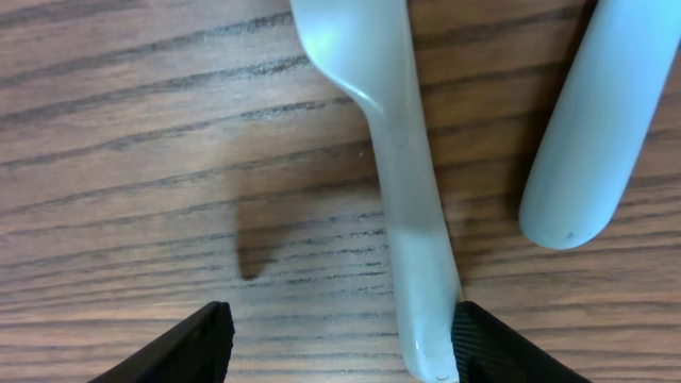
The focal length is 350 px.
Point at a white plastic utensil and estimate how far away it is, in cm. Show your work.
Pixel: (603, 112)
Opposite edges: (558, 102), (644, 135)
Size in pixels = √((644 − 558)² + (135 − 102)²) = 92 px
Real size ≈ 2.0 cm
Distance from the camera = focal length × real size / size in pixels = 350 × 2.0 / 92 = 7.6 cm
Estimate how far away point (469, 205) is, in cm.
9.0
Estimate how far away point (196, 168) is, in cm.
8.8
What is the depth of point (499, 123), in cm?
8.0
